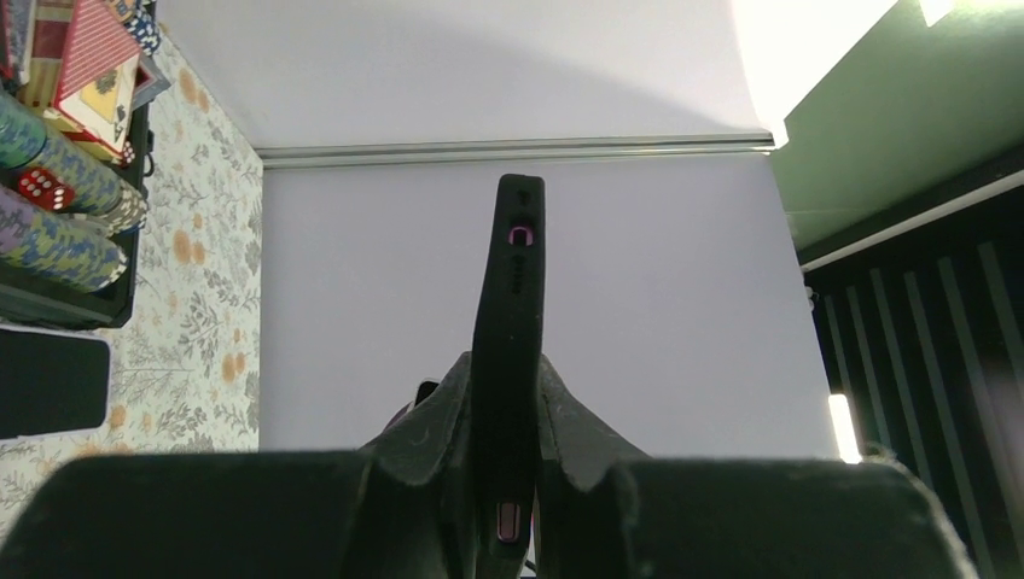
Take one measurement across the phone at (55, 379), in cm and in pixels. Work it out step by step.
True size ≈ 7.3 cm
Endpoints: (55, 331), (55, 433)
Size in the image = 433 − 331 = 102 px
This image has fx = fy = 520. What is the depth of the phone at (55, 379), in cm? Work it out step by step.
Depth = focal length × true size / size in the image = 520 × 7.3 / 102 = 37.2 cm
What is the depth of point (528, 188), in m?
0.121
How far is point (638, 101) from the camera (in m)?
0.838
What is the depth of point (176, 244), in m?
0.572
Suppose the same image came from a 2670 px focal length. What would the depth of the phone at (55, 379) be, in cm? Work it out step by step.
Depth = focal length × true size / size in the image = 2670 × 7.3 / 102 = 191.1 cm
